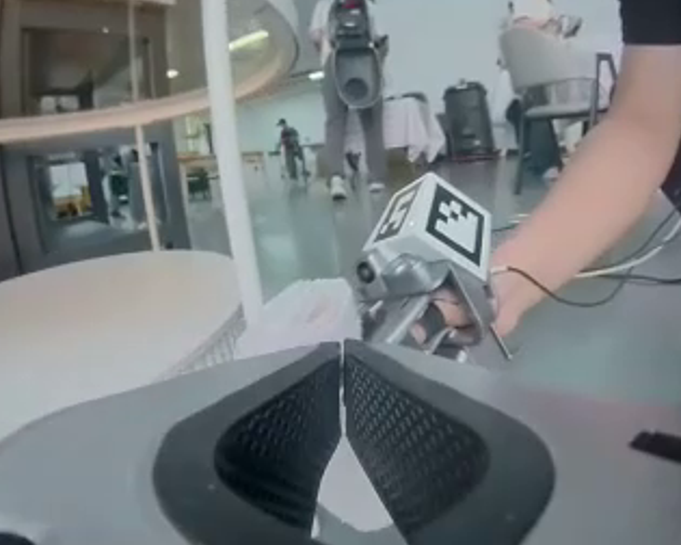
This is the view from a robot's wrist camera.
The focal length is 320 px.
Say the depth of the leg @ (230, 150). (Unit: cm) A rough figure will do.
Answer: 13 cm
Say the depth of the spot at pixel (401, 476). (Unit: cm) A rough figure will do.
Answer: 9 cm
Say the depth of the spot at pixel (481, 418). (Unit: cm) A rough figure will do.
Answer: 7 cm
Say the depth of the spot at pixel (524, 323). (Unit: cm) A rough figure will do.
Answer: 56 cm
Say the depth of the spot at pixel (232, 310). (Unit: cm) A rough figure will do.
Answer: 29 cm
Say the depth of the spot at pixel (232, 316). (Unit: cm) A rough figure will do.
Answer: 28 cm
